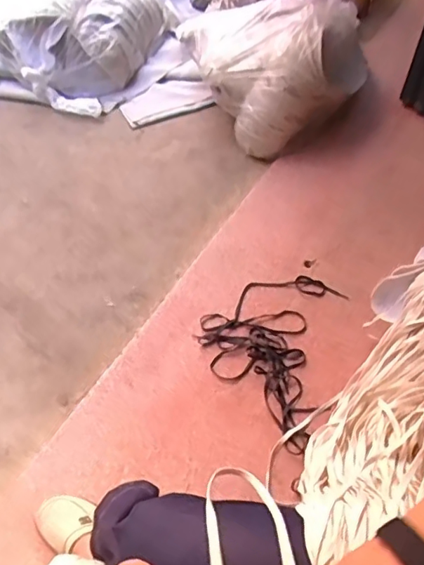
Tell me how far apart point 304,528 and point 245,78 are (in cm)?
114.3

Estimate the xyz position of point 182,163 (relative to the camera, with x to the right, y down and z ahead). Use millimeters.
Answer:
(-78, -313, 1406)

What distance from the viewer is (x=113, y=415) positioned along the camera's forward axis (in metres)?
0.95

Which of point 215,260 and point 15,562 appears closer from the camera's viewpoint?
point 15,562

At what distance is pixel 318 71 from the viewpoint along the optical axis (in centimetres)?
126.3

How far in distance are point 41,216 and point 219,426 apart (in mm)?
683

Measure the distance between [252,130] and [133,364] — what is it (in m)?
0.68

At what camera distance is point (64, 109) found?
153.4 centimetres

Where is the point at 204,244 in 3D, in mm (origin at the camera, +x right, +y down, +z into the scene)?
(-16, -87, 1220)

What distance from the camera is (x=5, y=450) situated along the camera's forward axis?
94.4 cm

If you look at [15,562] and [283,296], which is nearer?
[15,562]

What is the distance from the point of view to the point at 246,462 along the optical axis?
91.4 cm

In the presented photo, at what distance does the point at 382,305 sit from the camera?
0.96 m

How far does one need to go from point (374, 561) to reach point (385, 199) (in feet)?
3.68

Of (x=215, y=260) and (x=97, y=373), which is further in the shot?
(x=215, y=260)

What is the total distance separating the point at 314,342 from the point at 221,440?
266 millimetres

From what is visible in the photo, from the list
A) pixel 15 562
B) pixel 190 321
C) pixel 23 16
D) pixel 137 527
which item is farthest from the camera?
pixel 23 16

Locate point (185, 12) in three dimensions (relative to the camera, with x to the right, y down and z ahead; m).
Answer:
(-0.089, -0.924, 1.859)

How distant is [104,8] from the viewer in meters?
1.61

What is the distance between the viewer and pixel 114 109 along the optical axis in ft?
5.09

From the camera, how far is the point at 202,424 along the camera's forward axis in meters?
0.95

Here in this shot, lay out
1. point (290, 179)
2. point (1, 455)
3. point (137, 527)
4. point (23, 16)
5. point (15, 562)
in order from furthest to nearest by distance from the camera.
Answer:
1. point (23, 16)
2. point (290, 179)
3. point (1, 455)
4. point (15, 562)
5. point (137, 527)

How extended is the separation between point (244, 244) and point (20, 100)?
85.3cm
